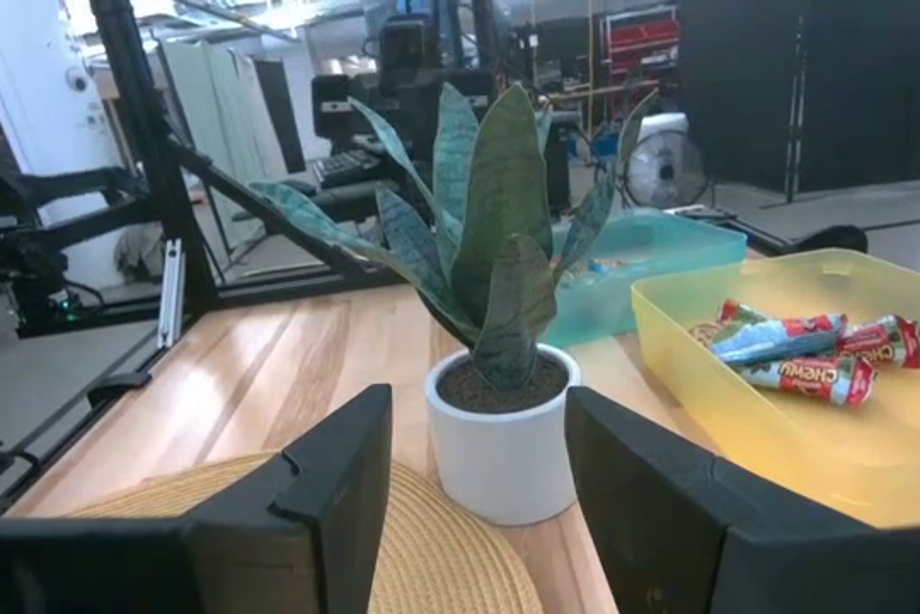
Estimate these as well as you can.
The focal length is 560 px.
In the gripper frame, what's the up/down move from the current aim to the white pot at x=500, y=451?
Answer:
down: 12 cm
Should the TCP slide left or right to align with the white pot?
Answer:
right
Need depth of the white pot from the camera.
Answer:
30 cm
